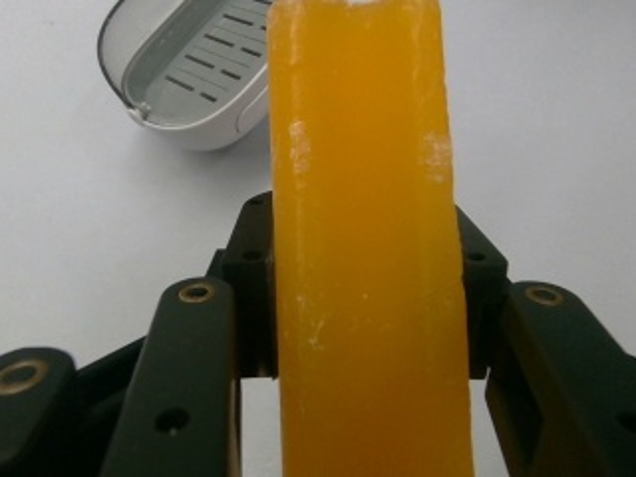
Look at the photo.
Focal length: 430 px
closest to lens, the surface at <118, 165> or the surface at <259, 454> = the surface at <259, 454>
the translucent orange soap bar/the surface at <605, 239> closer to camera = the translucent orange soap bar
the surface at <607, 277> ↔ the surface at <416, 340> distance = 189 mm
